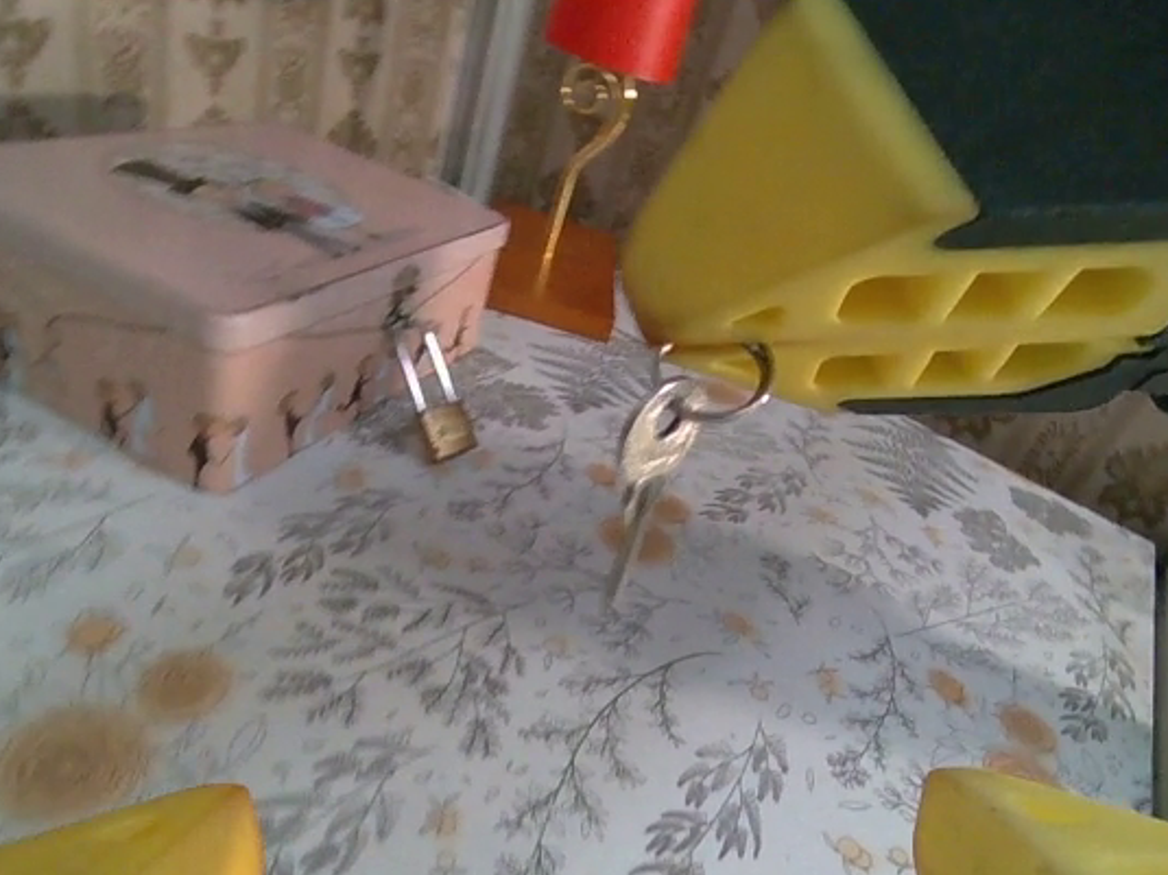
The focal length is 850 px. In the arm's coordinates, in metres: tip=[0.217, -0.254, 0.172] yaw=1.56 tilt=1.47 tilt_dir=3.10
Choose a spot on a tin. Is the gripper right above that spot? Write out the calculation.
Tin: at (195, 258)
Going straight down, the gripper lands: below the image
Offset right in the image ≈ -0.147 m
Offset up in the image ≈ 0.286 m
Image right, in the arm's axes = (cos(yaw), sin(yaw)) = (cos(1.56), sin(1.56)) = (0.011, 1.000)
Image up, in the arm's axes = (-sin(yaw), cos(yaw)) = (-1.000, 0.011)
Move = offset right × image right + offset up × image up = -0.147 × (0.011, 1.000) + 0.286 × (-1.000, 0.011) = (-0.288, -0.144) m
Target = tip + move = (0.217, -0.254) + (-0.288, -0.144) = (-0.071, -0.398) m
Length of the move = √((-0.288)² + (-0.144)²) = 0.322 m
Lined up (within 0.02 m)? 0.322 ≥ 0.02, so no
